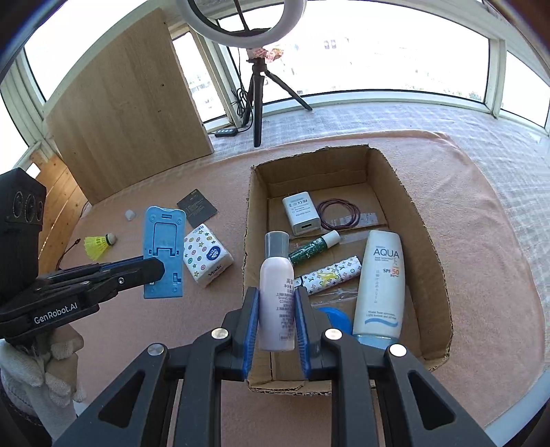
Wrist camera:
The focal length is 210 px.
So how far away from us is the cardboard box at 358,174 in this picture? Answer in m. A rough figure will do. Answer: 0.28
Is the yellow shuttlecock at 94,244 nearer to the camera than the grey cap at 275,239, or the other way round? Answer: grey cap
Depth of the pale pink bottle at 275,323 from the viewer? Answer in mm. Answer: 107
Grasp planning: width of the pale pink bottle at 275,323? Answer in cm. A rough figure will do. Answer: 2
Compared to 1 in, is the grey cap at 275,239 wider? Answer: no
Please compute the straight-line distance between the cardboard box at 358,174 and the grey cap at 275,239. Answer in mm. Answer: 209
